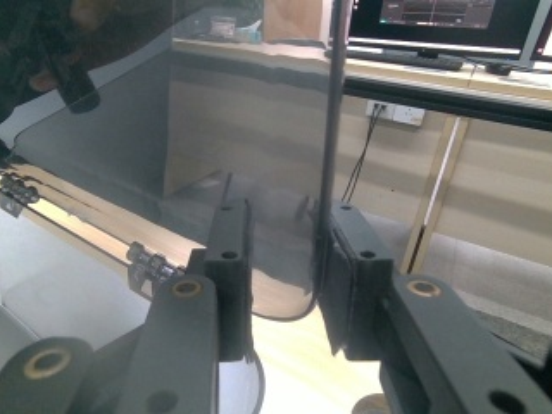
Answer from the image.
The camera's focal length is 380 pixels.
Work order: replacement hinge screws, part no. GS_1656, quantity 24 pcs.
Please report the distance between the lens and the spot at pixel column 35, row 199. In cm, please. A rough figure will do.
Maybe 18 centimeters.
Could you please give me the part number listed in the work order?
GS_1656
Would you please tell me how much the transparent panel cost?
The photo can't show its price.
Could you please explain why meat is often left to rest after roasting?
Resting lets the juices settle back into the meat, so less is lost when it is carved.
Depth of the lid at column 147, row 112 from the viewer (cm)? A rough figure will do.
Looks like 13 centimeters.
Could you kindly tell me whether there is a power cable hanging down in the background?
Yes, dark cables hang down from an outlet on the partition.
Report the point-to-point distance between the lid at column 147, row 112 and the spot at pixel column 144, row 18. In cm, please. A rough figure will do.
3 centimeters or so.
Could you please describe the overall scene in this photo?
A dark two-fingered gripper reaches toward a smoky, see-through panel with a rounded corner, which has metal hinges along one edge. Behind it is an indoor workspace with light wood surfaces, pale partitions and screens on a desk.
